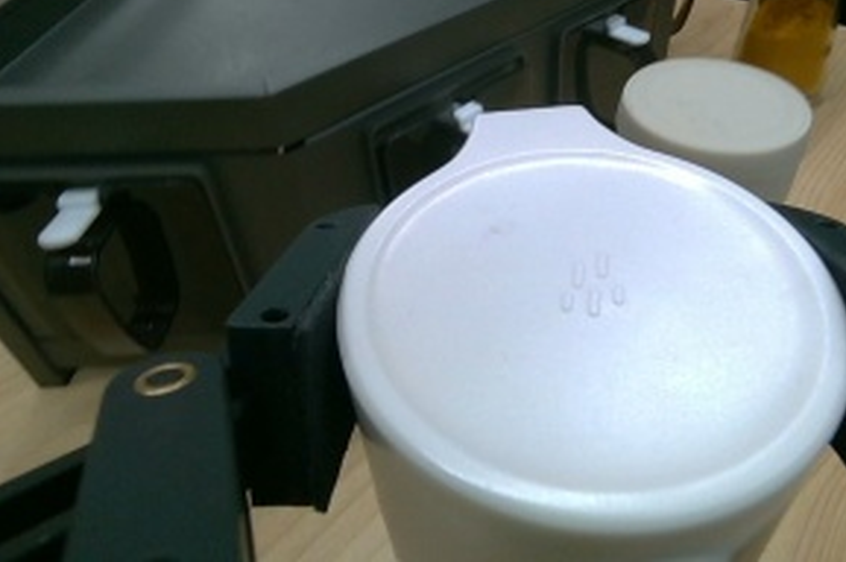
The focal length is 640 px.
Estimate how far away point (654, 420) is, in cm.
6.2
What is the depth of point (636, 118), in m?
0.216
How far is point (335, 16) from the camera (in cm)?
31.7
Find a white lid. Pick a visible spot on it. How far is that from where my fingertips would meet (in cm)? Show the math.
Where the fingertips would meet: pixel (555, 254), depth ~ 11.4 cm
White lid: pixel (598, 352), depth ~ 6.8 cm
Ahead = object depth - fingertip depth = 6.8 - 11.4 = -4.6 cm
Right of the fingertips ~ 0.1 cm
Down from the fingertips ~ 0.8 cm
Distance = sqrt(ahead**2 + right**2 + down**2) = sqrt((-4.6)**2 + 0.1**2 + 0.8**2) = 4.7 cm
